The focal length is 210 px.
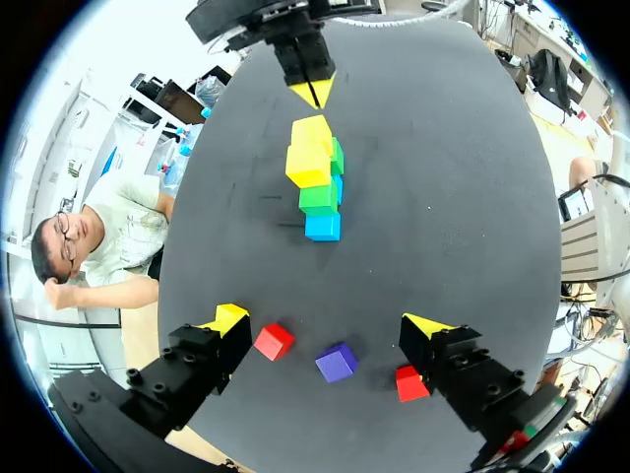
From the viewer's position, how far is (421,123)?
0.22 metres

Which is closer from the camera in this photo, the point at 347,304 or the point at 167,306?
the point at 347,304

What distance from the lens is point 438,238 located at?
0.20 metres

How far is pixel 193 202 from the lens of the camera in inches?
12.83

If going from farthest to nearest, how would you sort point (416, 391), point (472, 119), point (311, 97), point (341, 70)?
point (341, 70)
point (472, 119)
point (311, 97)
point (416, 391)

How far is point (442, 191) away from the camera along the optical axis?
20.2 centimetres

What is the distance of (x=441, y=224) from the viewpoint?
198mm

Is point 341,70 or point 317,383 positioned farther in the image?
point 341,70

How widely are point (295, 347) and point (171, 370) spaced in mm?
197

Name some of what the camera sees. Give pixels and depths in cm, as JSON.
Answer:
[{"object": "purple cube", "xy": [337, 362], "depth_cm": 17.7}]

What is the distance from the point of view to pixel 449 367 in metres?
0.05

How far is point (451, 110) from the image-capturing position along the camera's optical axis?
8.37 inches

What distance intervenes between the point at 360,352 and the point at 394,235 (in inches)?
5.20

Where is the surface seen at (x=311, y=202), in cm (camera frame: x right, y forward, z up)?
(-1.2, 18.3, 3.4)

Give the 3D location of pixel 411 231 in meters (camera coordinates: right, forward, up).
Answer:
(0.093, 0.207, 0.011)

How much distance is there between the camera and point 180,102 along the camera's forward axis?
3.927ft

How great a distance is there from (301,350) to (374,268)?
12.8 cm

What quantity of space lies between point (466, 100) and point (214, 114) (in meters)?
0.52
